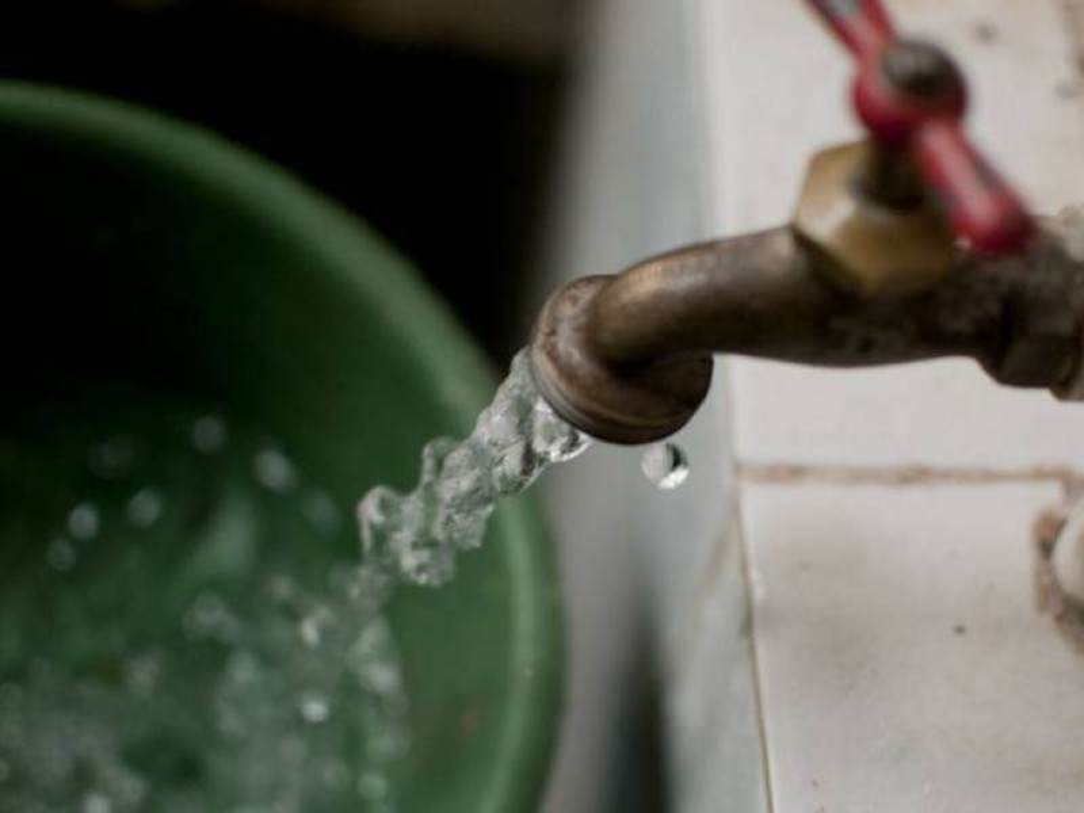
Q1. Which one is farther, camera-wise: the surface at (889, 332) or the red faucet handle seen at (938, 140)?
A1. surface at (889, 332)

Q2. Find how much deeper the surface at (764, 94) is than the faucet nut seen at (869, 231) in this image. Give it in m. A rough figure will do. Leave out the unit.
A2. 0.17

Q3. How far does the surface at (783, 427) lie from the point of view of this shot, in m? A rough figure will do. Leave out the unit.
A3. 0.50

Q4. how far apart the red faucet handle seen at (938, 140) and the surface at (783, 427)
Give it in m. A rough figure will do. Leave out the unit.
A4. 0.17

Q5. What distance separates the surface at (847, 469) from the camera, in m? A rough figure will do. Leave out the unit.
A5. 0.49

Q6. How long would a straight line from the surface at (847, 469) to the surface at (889, 332) be, in m? A rough figure will do. Leave out the unit.
A6. 0.11

